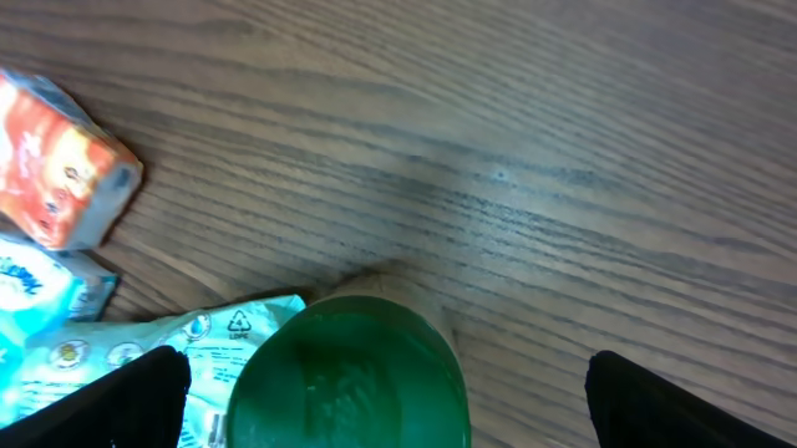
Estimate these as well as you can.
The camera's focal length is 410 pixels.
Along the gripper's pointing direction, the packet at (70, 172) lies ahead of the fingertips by 8.7 centimetres.
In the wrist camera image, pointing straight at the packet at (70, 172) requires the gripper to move up.
